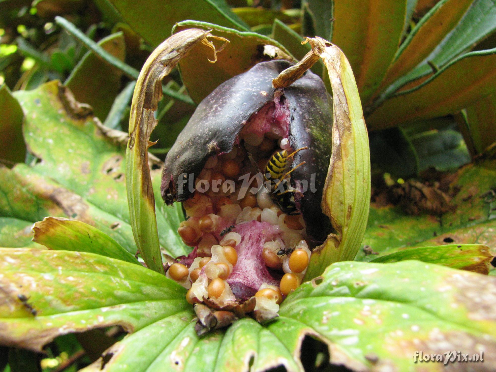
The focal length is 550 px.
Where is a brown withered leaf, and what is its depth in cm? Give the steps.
Location: (143, 132)
Edges: (145, 263), (173, 34)
Span in pixels = √((173 - 145)² + (263 - 34)²) = 231 px
Physical span ≈ 4.5 cm
Depth = focal length · physical span / span in pixels = 550 · 4.5 / 231 = 10.7 cm
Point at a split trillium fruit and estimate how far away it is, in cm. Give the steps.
Location: (250, 189)
Edges: (228, 306), (278, 60)
Span in pixels = √((278 - 228)² + (306 - 60)²) = 251 px
Physical span ≈ 5.1 cm
Depth = focal length · physical span / span in pixels = 550 · 5.1 / 251 = 11.2 cm
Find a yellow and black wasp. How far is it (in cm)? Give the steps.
Location: (281, 180)
Edges: (278, 150), (285, 212)
Span in pixels = √((285 - 278)² + (212 - 150)²) = 62 px
Physical span ≈ 1.2 cm
Depth = focal length · physical span / span in pixels = 550 · 1.2 / 62 = 10.6 cm
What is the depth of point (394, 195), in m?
0.147
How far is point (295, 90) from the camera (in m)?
0.115
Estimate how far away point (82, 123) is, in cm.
15.6
